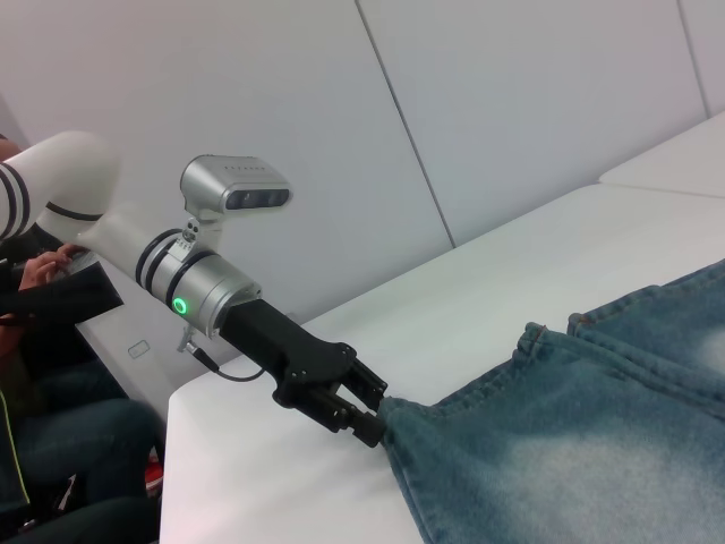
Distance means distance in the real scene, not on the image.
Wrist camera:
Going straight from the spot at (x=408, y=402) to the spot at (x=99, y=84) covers 492 mm.
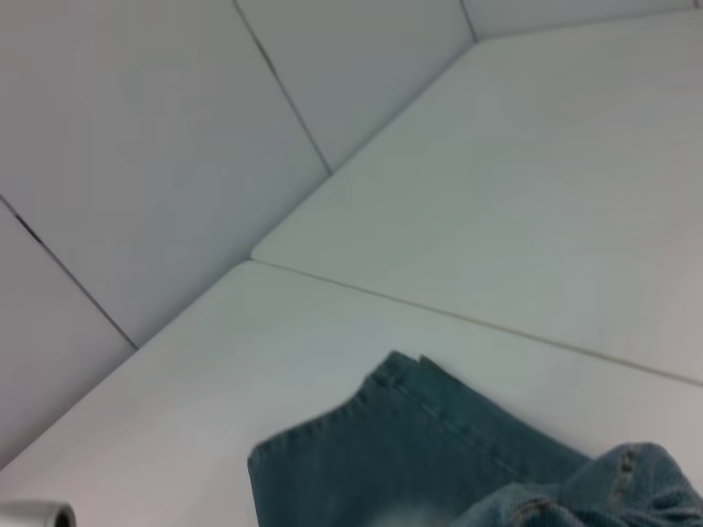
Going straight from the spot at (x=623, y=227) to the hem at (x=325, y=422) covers 320 mm.
